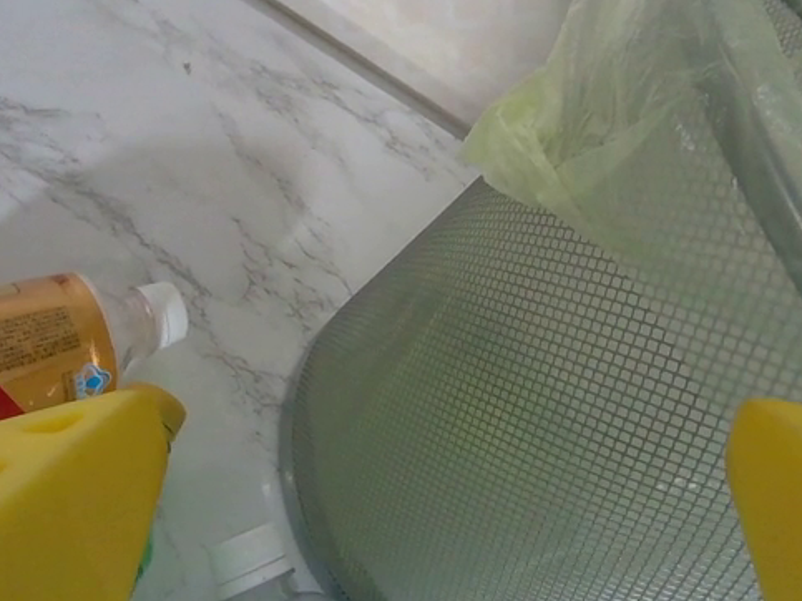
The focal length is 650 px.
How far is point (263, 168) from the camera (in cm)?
42.1
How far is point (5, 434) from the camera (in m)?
0.077
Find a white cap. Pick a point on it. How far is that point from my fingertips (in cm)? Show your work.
Where the fingertips would meet: pixel (446, 429), depth ≈ 9.5 cm
White cap: pixel (251, 560), depth ≈ 26.2 cm
Forward = object depth - fingertip depth = 26.2 - 9.5 = 16.7 cm
Right of the fingertips ≈ -7.7 cm
Down from the fingertips ≈ 10.6 cm
Total distance = sqrt(forward^2 + right^2 + down^2) = sqrt(16.7^2 + (-7.7)^2 + 10.6^2) = 21.2 cm
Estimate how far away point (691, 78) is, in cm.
14.9
